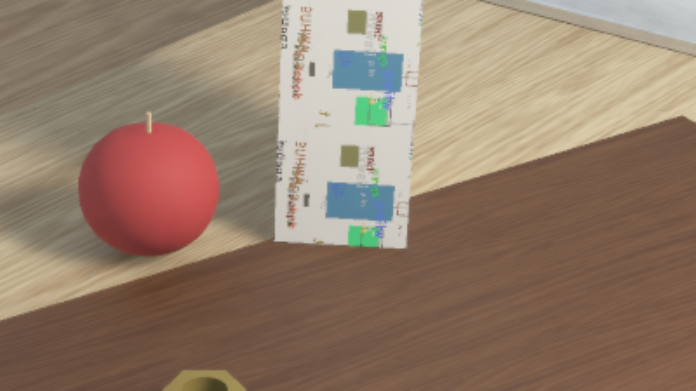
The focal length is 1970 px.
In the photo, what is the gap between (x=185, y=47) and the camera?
4.085ft

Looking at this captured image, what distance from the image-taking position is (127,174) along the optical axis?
0.974 meters

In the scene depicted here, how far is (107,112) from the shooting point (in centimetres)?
116.0

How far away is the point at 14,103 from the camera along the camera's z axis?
9.292ft

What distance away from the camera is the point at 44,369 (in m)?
0.918

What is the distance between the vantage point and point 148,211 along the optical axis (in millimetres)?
975

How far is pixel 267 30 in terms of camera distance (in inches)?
50.22

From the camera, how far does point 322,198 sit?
1.018m

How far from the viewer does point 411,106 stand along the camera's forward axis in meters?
0.991
